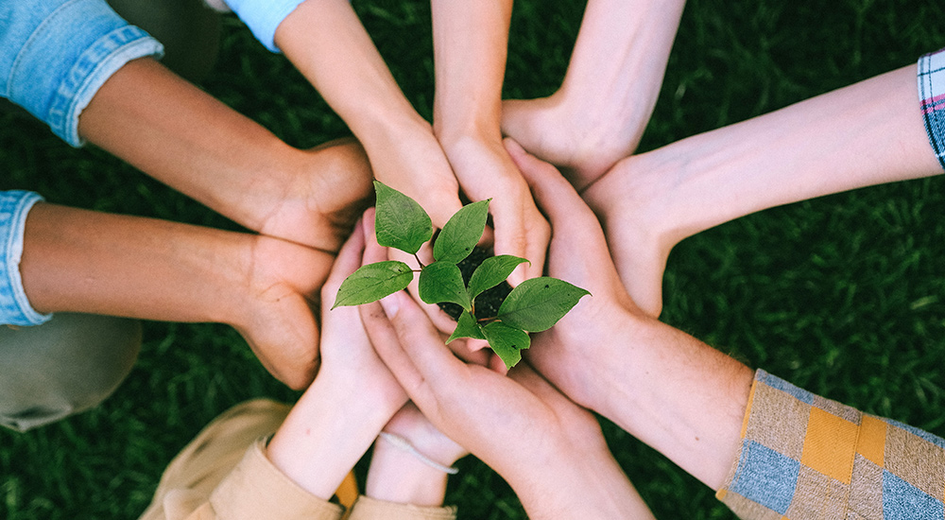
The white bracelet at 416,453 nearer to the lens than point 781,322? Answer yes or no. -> yes
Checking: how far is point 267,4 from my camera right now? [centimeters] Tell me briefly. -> Point 267,4 sits 46.2 cm from the camera.
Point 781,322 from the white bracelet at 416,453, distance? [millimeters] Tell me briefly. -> The estimated distance from the white bracelet at 416,453 to point 781,322 is 394 mm.
